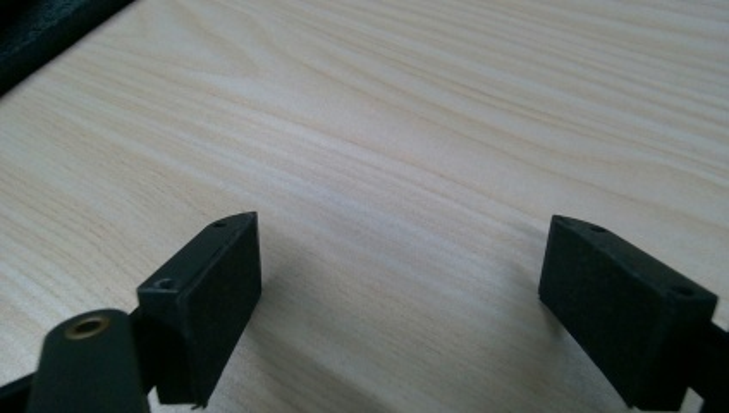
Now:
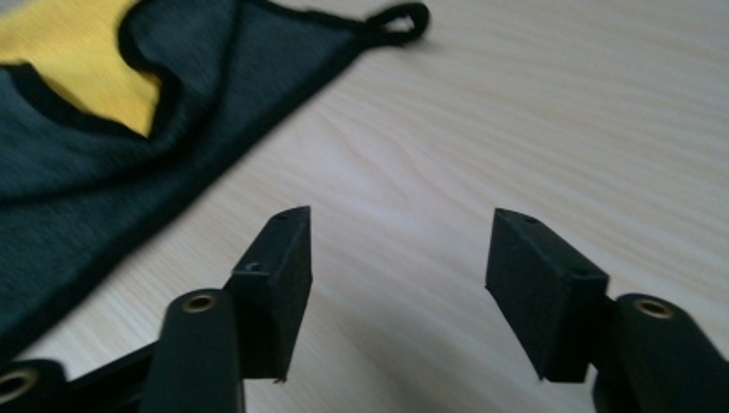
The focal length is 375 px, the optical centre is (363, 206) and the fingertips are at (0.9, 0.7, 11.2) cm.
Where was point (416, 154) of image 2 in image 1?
[271, 25]
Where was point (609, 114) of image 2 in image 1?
out of view
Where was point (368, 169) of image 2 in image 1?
[218, 43]
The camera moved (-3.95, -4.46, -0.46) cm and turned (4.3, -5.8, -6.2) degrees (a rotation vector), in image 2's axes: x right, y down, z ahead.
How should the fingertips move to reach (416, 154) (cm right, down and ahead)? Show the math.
Same point in image 1: (271, 25)
Lens distortion: small
With the camera's turn undone = (271, 25) rotated by (-4.3, 5.8, 6.2) degrees = (330, 55)
Shift in y = 55 - 154 = -99 px
Pixels from centre = 55 - 206 = -151 px
Depth = (focal length · move down - pixels from centre · move ahead) / shift = (375 · (-4.46) - (-151) · (-0.46)) / (-99) = (-1672.5 - 69.46) / (-99) = -1741.96 / (-99) = 17.6 cm
Right of the camera = (x - centre x) · depth / focal length = (416 - 363) · 17.6 / 375 = 2.5 cm
Down from the camera = (y - centre y) · depth / focal length = (154 - 206) · 17.6 / 375 = -2.4 cm
From the fingertips = (right, down, depth) - fingertips = (2.5, -2.4, 17.6) - (0.9, 0.7, 11.2) = (1.6, -3.1, 6.4) cm
Is that point where the fingertips would close? no
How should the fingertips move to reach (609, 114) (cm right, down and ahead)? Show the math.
Same point in image 1: out of view, so can't triangulate
Depth by eye ≈ 18.4 cm
Right of the camera = (x - centre x) · depth / focal length = (609 - 363) · 18.4 / 375 = 12.1 cm
Down from the camera = (y - centre y) · depth / focal length = (114 - 206) · 18.4 / 375 = -4.5 cm
From the fingertips = (right, down, depth) - fingertips = (12.1, -4.5, 18.4) - (0.9, 0.7, 11.2) = (11.2, -5.2, 7.2) cm
Is that point where the fingertips would close? no
